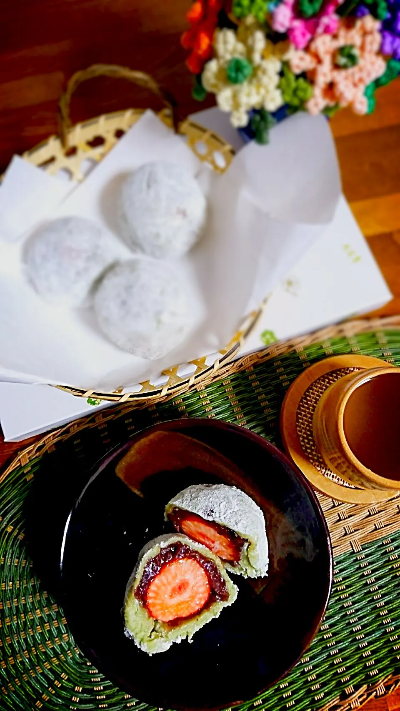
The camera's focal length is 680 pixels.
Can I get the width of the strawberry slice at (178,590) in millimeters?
about 28 millimeters
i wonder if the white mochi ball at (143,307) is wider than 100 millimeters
no
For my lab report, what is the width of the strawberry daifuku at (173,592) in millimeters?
about 47 millimeters
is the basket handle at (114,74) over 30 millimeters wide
yes
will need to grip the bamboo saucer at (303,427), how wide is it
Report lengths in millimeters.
about 76 millimeters
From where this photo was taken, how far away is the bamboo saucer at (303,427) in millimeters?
about 379 millimeters
